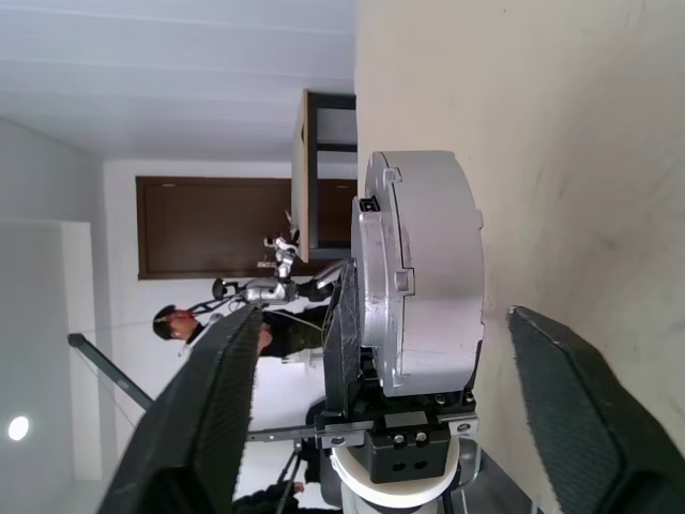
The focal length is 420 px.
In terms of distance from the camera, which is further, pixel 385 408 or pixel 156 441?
pixel 385 408

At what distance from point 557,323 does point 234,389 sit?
71 millimetres

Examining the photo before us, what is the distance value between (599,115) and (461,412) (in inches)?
5.15

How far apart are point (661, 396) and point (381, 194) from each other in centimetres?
11.9

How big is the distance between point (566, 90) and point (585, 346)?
0.15 m

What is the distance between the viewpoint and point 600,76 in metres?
0.17

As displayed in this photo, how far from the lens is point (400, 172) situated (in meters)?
0.12

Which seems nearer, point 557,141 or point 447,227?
point 447,227

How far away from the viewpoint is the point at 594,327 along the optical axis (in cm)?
17.2

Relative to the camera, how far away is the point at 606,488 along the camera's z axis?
0.07m

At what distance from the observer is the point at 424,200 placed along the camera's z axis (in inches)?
4.65

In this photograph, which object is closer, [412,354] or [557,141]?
[412,354]

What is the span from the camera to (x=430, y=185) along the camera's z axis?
0.399ft

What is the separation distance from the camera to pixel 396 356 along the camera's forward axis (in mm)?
116

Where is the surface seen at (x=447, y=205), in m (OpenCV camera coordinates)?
(0.031, -0.014, 0.118)

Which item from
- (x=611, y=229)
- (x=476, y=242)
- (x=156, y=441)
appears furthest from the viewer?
(x=611, y=229)

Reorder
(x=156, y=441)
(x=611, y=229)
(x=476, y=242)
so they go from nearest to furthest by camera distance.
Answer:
(x=156, y=441), (x=476, y=242), (x=611, y=229)

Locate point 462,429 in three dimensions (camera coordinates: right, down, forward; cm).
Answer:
(5.1, 7.0, 16.9)

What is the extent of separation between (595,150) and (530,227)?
53 millimetres

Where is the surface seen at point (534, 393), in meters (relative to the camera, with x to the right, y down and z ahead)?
(0.044, 0.031, 0.094)

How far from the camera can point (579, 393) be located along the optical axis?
0.07 metres

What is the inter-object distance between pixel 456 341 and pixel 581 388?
0.04 m

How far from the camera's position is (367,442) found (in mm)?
164
